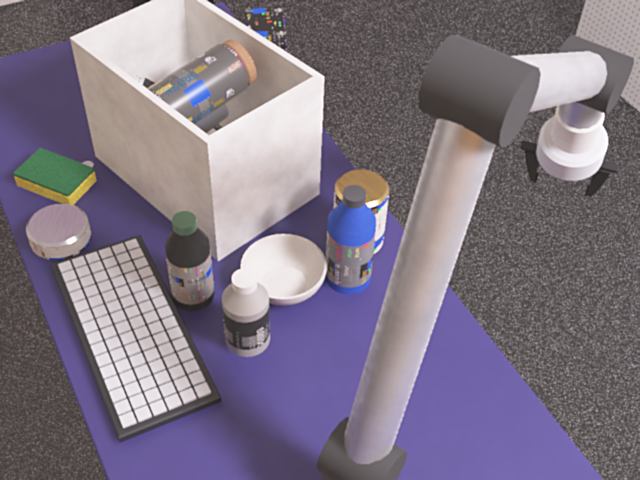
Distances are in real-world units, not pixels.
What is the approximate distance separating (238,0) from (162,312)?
2.43m

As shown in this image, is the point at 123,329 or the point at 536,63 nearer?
the point at 536,63

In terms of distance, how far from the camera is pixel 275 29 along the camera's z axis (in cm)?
133.5

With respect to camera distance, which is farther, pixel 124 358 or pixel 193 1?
pixel 193 1

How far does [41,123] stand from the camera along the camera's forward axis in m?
1.42

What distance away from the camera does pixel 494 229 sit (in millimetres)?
2558

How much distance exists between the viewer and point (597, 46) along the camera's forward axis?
946mm

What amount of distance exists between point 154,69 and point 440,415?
2.245 feet

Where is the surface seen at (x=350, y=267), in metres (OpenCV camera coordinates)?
(0.040, 0.036, 1.151)

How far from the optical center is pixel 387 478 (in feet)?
2.91

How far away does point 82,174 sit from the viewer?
4.259ft

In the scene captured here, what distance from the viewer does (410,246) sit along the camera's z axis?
0.74 m

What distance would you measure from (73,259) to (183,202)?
170 millimetres

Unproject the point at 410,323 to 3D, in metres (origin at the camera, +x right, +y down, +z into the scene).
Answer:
(0.081, 0.075, 0.779)

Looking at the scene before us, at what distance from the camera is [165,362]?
108.7 cm

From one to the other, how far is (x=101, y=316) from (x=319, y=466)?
1.280 feet

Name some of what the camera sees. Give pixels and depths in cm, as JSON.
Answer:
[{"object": "can", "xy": [58, 231], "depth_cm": 120.8}]
